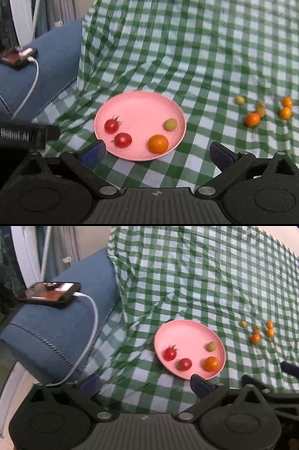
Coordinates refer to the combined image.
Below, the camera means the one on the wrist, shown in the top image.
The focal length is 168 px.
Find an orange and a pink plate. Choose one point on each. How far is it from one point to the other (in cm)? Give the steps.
Orange: at (158, 143), depth ≈ 30.8 cm
Pink plate: at (137, 107), depth ≈ 41.4 cm
Offset in the image plane ≈ 8.3 cm
Depth offset = 41.4 - 30.8 = 10.6 cm
Total distance = √(offset in the image plane² + depth offset²) = √(8.3² + 10.6²) = 13.5 cm
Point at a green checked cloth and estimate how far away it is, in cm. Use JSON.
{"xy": [204, 43], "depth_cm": 56.1}
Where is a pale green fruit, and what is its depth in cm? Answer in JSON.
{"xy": [170, 124], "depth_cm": 36.1}
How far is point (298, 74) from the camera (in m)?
0.444
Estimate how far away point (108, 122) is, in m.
0.347
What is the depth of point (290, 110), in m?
0.408
